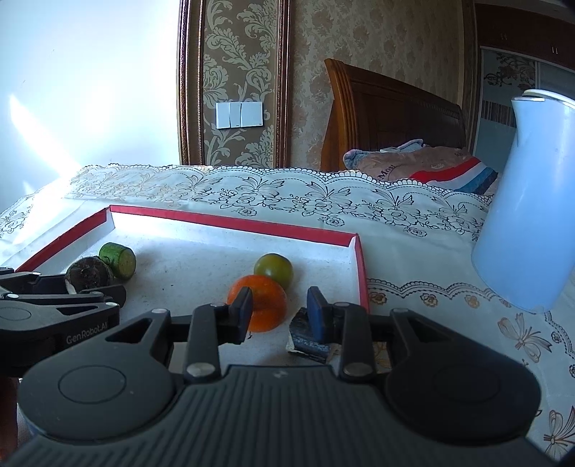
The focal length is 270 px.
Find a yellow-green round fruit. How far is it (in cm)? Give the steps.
Pixel: (272, 265)
Endpoints: (258, 259), (292, 278)
Span in the image = √((292 − 258)² + (278 − 259)²) = 39 px
True span ≈ 3.2 cm
Depth = focal length × true span / span in the image = 270 × 3.2 / 39 = 22.2 cm
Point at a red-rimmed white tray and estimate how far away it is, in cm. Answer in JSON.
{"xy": [190, 257], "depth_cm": 26.9}
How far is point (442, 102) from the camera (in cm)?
160.1
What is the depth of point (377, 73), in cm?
118.8
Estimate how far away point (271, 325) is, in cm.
17.8
